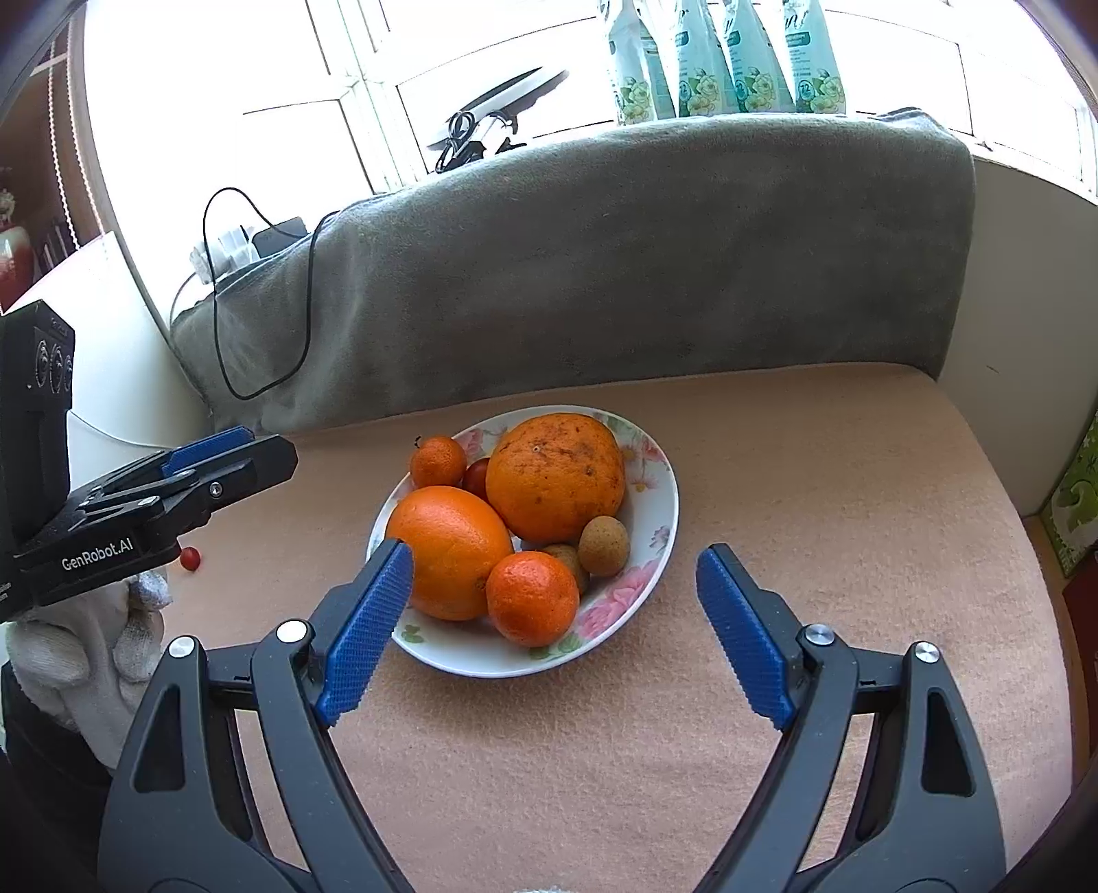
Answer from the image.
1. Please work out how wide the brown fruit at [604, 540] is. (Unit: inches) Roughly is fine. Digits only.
1
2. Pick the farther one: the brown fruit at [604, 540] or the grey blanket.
grey blanket
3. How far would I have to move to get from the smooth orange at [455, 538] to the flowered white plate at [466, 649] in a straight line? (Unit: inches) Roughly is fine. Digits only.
2
